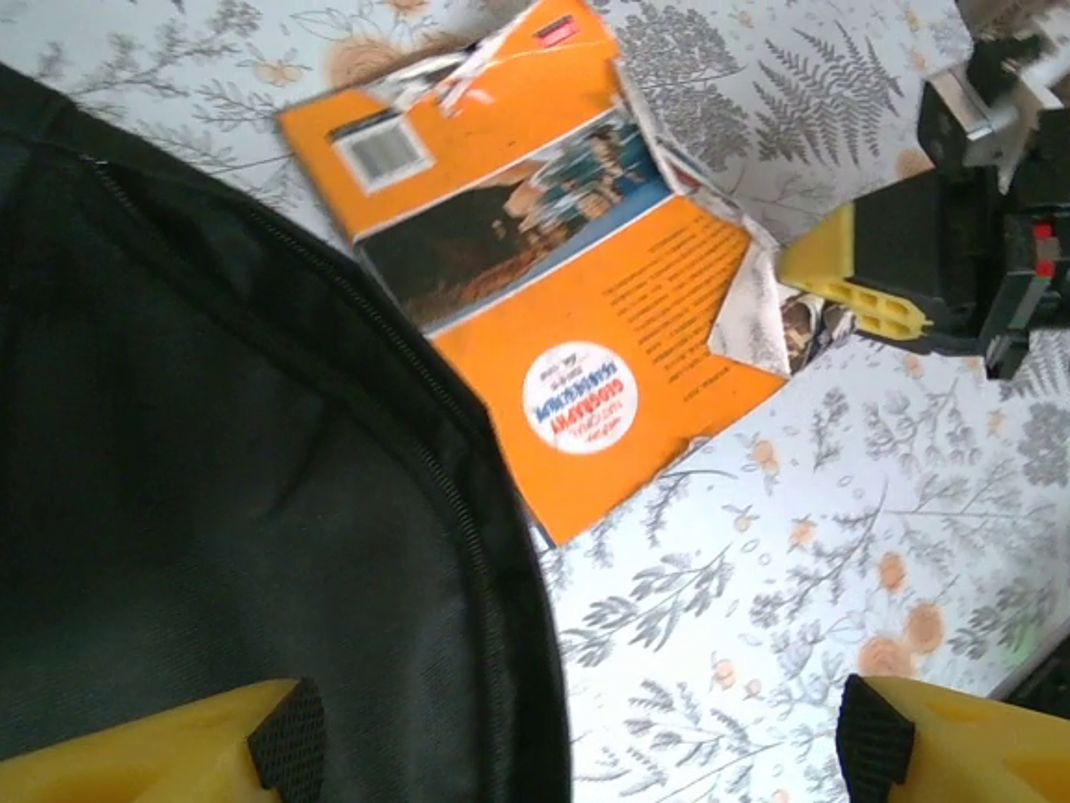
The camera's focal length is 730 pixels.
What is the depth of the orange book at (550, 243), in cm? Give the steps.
Physical size: about 19.8 cm
Edges: (441, 82), (686, 443)
Apparent size = sqrt((686 - 441)^2 + (443 - 82)^2) = 436 px
Depth = focal length * physical size / apparent size = 730 * 19.8 / 436 = 33.2 cm
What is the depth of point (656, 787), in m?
0.327
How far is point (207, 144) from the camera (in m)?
0.301
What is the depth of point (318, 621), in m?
0.220
